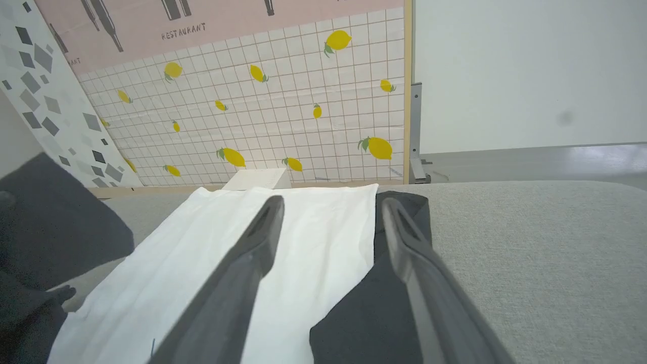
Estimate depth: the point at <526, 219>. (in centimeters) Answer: Approximately 29.4 centimeters.
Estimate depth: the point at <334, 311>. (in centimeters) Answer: Approximately 21.5 centimeters.
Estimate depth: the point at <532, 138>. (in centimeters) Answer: Approximately 90.1 centimeters.
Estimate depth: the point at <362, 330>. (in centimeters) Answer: Approximately 20.1 centimeters.
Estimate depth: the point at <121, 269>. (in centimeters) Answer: Approximately 32.6 centimeters.
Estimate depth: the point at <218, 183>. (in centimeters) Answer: Approximately 113.0 centimeters.
